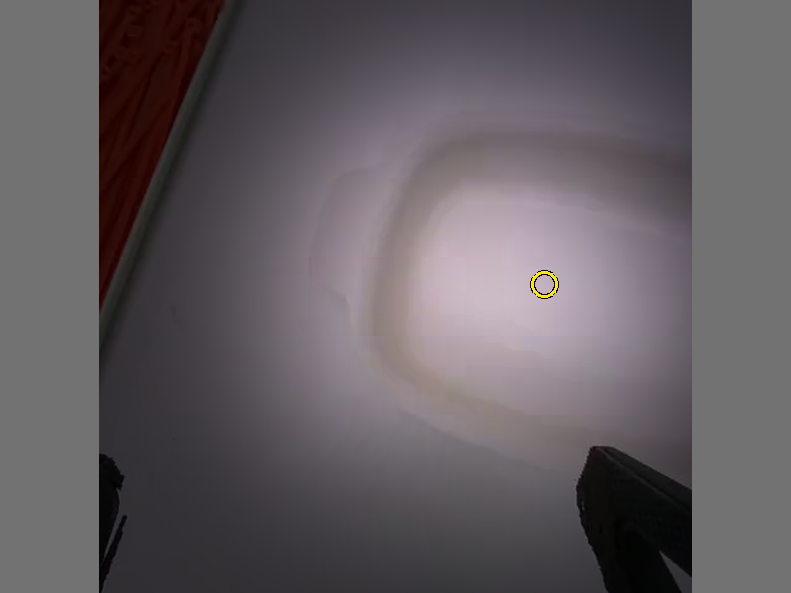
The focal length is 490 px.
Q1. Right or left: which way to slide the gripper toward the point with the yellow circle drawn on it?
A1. right

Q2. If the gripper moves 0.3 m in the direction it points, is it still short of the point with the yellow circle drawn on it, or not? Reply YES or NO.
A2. NO

